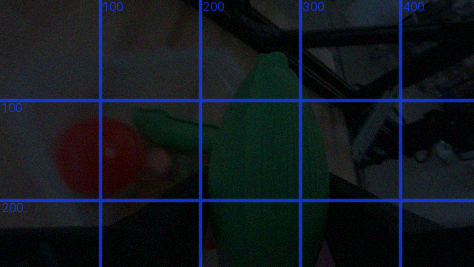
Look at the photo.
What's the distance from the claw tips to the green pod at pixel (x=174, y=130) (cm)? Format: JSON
{"answer_cm": 12.8}
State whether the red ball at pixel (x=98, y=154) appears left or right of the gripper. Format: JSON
{"answer": "left"}
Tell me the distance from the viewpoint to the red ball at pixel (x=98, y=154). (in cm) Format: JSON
{"answer_cm": 16.2}
